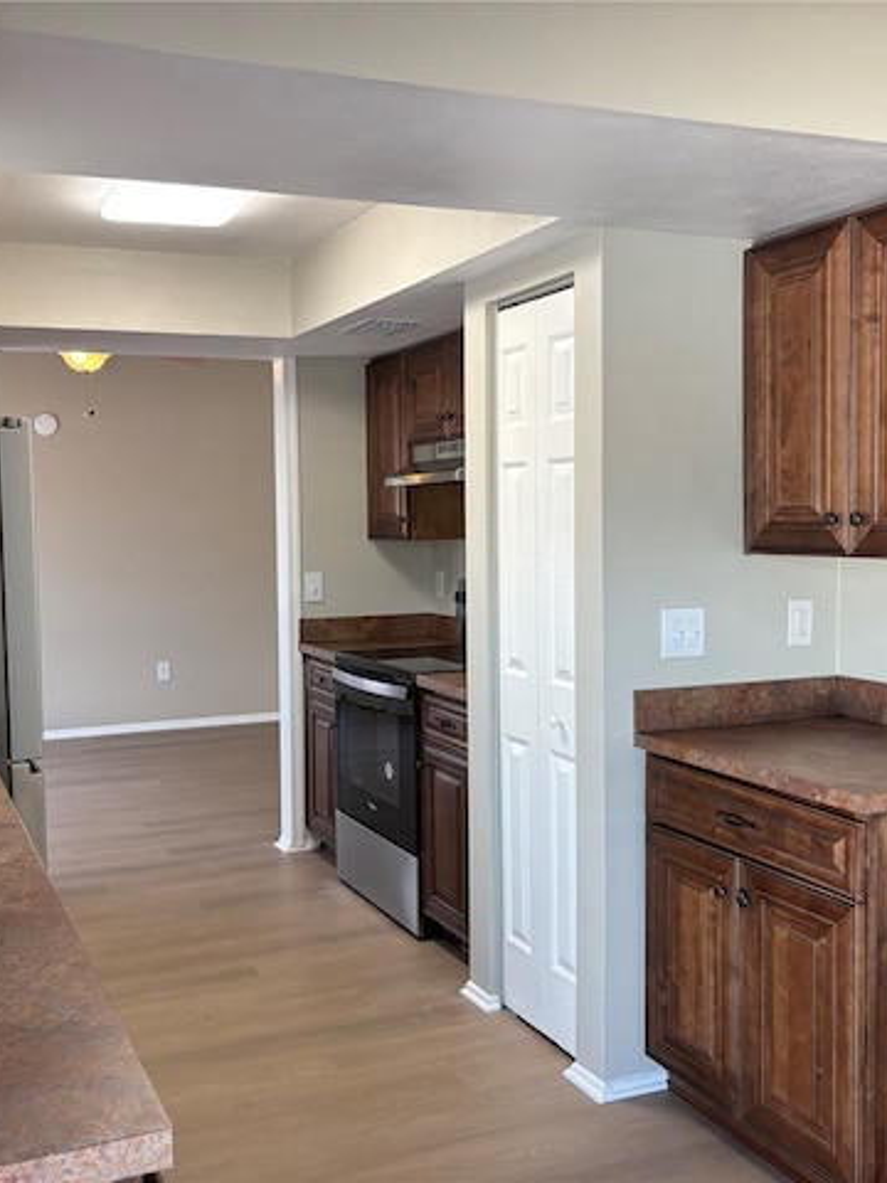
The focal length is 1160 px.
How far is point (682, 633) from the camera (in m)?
2.896
